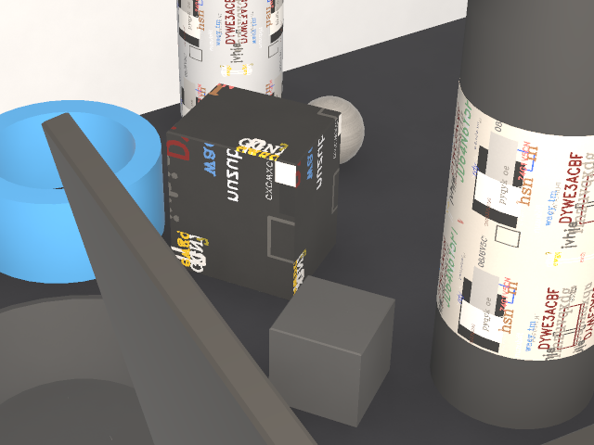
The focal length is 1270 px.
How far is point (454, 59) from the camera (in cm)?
84.7
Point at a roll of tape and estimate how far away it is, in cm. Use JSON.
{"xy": [46, 214], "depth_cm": 61.6}
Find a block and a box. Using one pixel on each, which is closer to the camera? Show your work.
Block: pixel (331, 349), depth ≈ 53.9 cm
Box: pixel (253, 188), depth ≈ 60.3 cm
Depths: 53.9 < 60.3
Closer: block
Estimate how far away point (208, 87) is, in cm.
73.3
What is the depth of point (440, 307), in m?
0.561
